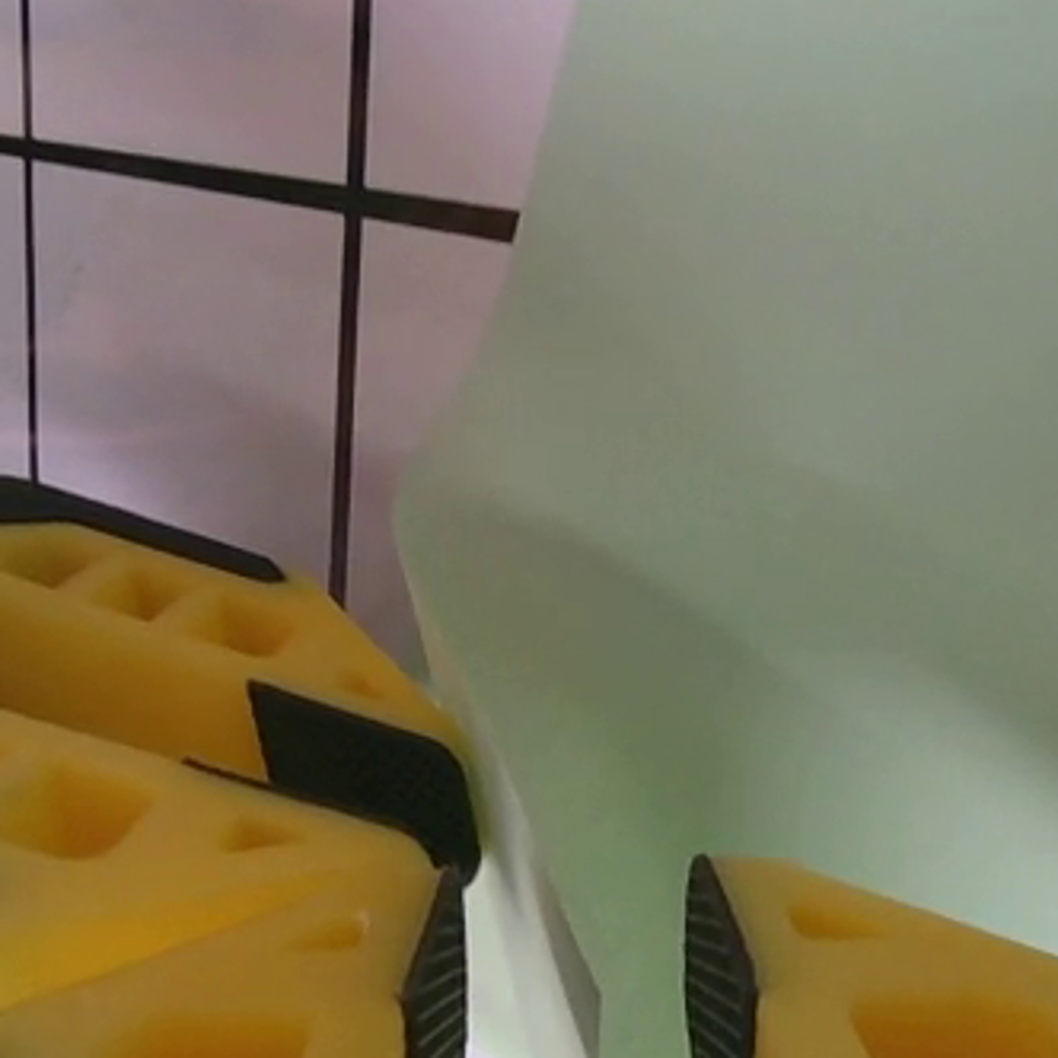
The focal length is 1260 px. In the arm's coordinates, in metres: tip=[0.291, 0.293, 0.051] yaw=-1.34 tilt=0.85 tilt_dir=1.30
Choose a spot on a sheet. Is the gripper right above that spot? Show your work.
Sheet: at (1030, 259)
Going straight down, the gripper lands at: (866, 788)
Offset right in the picture ≈ 0.017 m
Offset up in the picture ≈ 0.049 m
Picture right, in the arm's axes = (cos(yaw), sin(yaw)) = (cos(-1.34), sin(-1.34)) = (0.229, -0.973)
Picture up, in the arm's axes = (-sin(yaw), cos(yaw)) = (0.973, 0.229)
Move = offset right × picture right + offset up × picture up = 0.017 × (0.229, -0.973) + 0.049 × (0.973, 0.229) = (0.052, -0.005) m
Goal = tip + move = (0.291, 0.293) + (0.052, -0.005) = (0.343, 0.288) m
Distance to move = √(0.052² + (-0.005)²) = 0.052 m
Lined up (within 0.02 m)? 0.052 ≥ 0.02, so no
